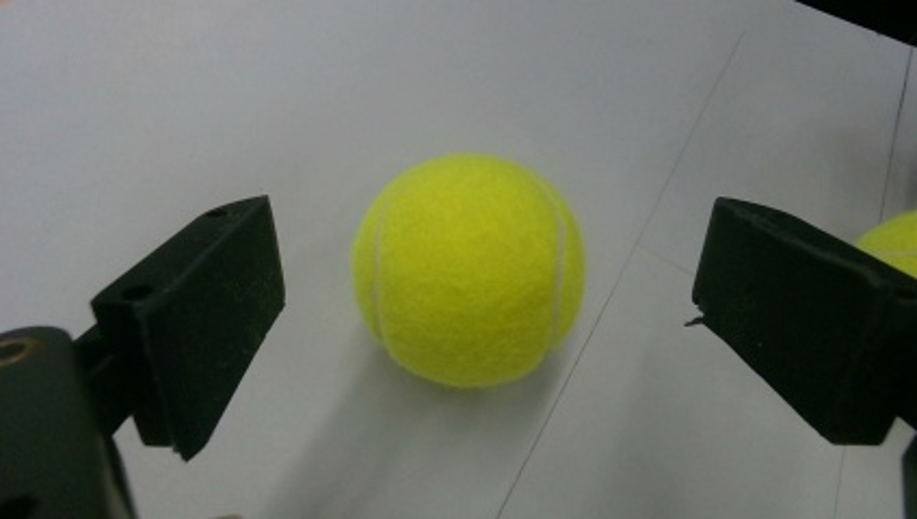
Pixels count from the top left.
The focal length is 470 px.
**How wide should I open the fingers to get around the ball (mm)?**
60 millimeters

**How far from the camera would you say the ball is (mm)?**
105 millimeters

